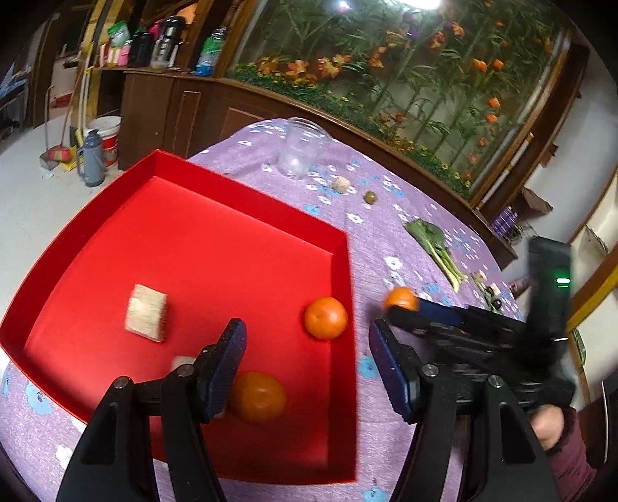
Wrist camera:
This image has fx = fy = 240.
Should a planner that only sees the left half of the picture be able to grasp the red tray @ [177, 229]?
Yes.

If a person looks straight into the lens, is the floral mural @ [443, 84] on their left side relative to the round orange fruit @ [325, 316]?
Yes.

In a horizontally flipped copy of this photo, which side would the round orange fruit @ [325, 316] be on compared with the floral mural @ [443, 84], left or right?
Right.

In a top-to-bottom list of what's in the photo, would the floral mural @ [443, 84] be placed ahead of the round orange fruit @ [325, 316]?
Yes.

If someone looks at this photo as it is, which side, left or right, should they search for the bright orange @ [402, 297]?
Right.

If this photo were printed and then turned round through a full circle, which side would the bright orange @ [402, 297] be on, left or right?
Right.

